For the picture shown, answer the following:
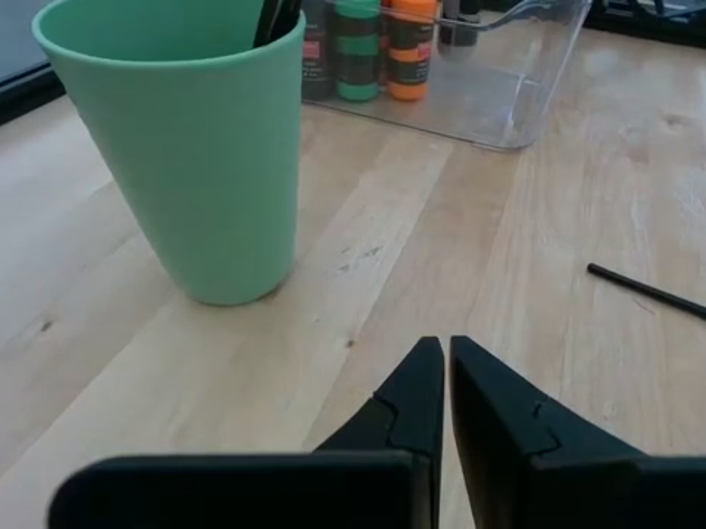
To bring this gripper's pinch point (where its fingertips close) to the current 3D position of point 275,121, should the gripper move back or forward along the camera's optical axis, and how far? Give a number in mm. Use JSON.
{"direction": "forward", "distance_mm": 68}

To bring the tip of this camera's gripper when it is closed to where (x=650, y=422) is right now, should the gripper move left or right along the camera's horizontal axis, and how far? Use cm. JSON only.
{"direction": "right", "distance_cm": 10.5}

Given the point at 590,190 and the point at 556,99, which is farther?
the point at 556,99

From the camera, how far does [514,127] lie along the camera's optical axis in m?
0.327

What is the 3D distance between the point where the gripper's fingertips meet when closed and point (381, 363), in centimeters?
10.7

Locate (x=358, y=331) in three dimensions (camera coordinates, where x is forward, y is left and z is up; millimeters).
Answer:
(225, -3, -31)

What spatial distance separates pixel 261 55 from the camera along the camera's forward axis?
0.152 meters

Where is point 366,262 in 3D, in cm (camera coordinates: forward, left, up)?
(25.9, -0.8, 0.1)

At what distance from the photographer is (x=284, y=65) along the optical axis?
16.2 centimetres

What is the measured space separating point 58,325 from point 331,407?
132 mm

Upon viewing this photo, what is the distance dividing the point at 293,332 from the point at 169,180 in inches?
3.45

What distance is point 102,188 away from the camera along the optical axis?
0.302 m

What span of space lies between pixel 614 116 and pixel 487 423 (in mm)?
402

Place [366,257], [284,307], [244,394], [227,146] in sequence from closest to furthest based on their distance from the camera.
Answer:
[227,146]
[244,394]
[284,307]
[366,257]

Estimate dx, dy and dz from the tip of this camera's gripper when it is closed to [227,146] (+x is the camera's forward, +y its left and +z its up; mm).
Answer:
(59, 63, 61)

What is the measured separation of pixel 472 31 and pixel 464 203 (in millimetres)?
107

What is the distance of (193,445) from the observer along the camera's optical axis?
0.612 feet

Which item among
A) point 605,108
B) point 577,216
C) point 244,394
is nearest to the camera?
point 244,394

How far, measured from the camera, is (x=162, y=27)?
20.2 centimetres

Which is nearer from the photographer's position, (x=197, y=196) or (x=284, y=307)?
(x=197, y=196)

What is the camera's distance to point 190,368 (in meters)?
0.212

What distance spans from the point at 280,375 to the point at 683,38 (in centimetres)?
60.1

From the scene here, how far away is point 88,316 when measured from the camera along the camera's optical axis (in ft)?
0.760

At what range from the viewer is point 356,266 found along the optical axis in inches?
10.07

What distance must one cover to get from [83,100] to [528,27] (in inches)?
9.62

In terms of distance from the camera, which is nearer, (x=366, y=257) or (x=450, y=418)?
(x=450, y=418)

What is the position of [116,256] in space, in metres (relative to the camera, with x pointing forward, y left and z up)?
(0.260, 0.122, 0.004)
